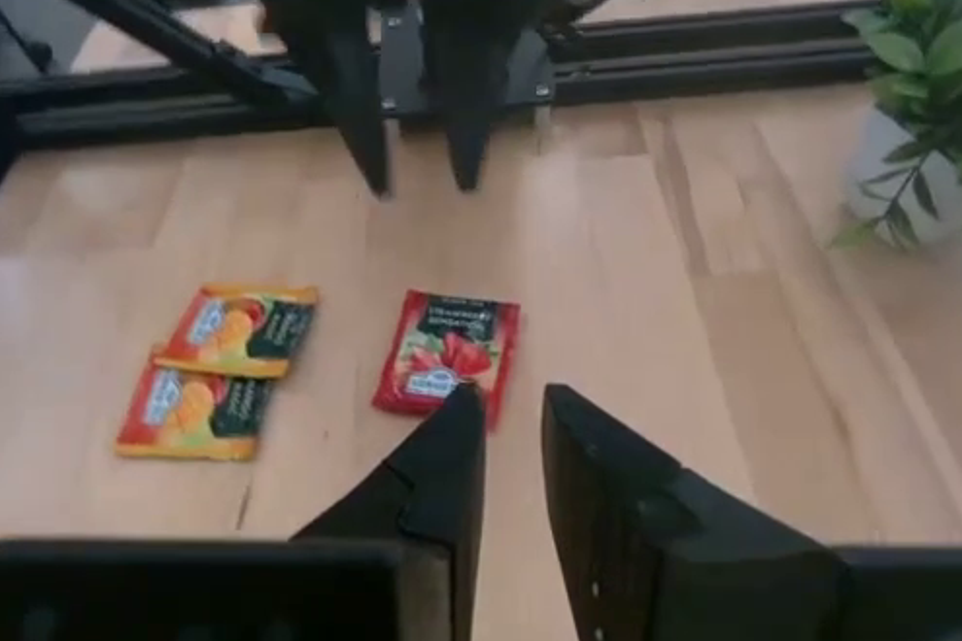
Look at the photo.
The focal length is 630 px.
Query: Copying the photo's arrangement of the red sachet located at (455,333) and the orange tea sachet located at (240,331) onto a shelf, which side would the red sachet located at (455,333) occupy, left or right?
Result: Right.
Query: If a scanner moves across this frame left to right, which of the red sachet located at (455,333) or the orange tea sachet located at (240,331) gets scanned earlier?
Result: The orange tea sachet.
